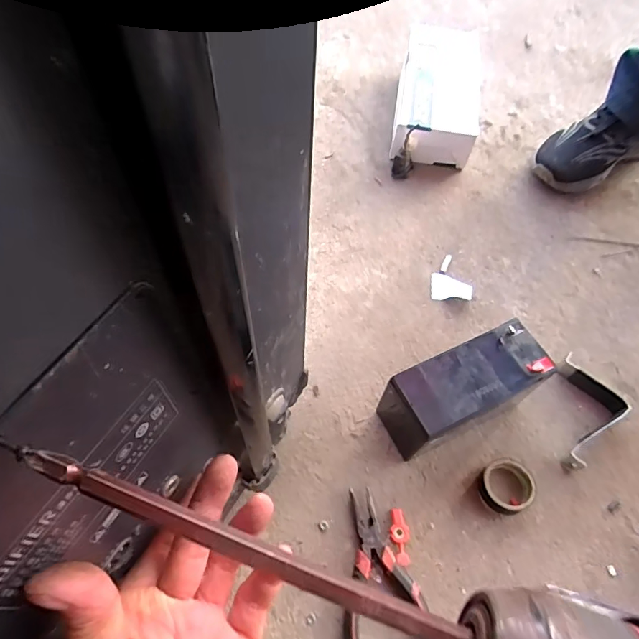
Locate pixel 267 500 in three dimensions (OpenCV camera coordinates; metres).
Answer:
(-0.027, 0.096, 0.244)

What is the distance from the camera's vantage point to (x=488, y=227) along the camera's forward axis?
2.049 feet

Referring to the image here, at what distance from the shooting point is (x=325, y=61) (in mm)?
771

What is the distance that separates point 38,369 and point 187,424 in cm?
11.4

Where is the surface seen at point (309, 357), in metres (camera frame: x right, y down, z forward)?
(-0.012, 0.043, 0.523)

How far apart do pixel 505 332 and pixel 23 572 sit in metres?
0.402

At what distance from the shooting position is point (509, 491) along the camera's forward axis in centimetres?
45.7

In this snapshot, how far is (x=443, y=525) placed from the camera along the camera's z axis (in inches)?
17.46

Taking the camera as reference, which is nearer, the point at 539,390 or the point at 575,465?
the point at 575,465

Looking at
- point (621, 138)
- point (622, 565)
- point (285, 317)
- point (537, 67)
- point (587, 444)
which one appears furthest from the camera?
point (537, 67)

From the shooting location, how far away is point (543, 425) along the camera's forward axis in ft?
1.626

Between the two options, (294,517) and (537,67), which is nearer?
(294,517)

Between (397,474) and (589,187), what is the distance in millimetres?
491

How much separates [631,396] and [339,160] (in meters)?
0.471

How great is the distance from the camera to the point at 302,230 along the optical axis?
0.256 meters

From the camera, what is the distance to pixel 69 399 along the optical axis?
0.470 feet

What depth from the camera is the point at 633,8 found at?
824 mm

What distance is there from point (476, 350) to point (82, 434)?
0.360 metres

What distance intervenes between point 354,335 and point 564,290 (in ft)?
0.893

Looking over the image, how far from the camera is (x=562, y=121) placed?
70.4cm

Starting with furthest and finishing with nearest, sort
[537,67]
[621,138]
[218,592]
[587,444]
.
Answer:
[537,67]
[621,138]
[587,444]
[218,592]

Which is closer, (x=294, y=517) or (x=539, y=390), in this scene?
(x=294, y=517)

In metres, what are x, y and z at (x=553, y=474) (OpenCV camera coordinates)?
(0.240, 0.158, 0.473)
